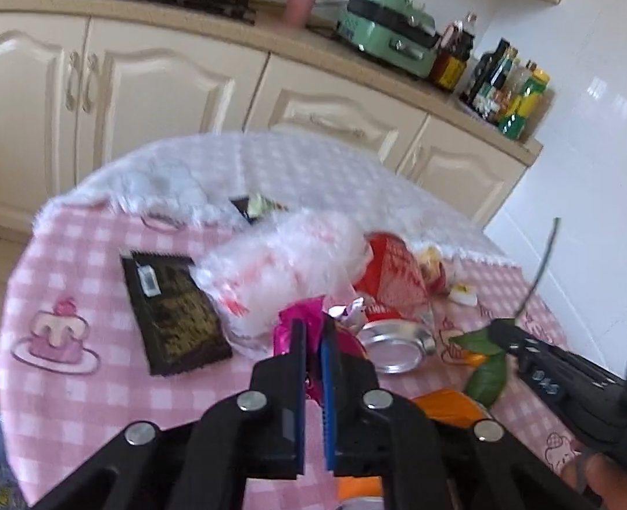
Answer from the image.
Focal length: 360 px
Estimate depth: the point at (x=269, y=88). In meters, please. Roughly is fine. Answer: 0.71 m
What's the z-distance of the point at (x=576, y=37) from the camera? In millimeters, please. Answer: 738 mm
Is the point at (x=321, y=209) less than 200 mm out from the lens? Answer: no
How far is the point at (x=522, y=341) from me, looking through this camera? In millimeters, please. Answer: 215 mm
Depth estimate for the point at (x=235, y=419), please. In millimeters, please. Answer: 71 mm
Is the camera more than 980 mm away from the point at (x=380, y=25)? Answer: no
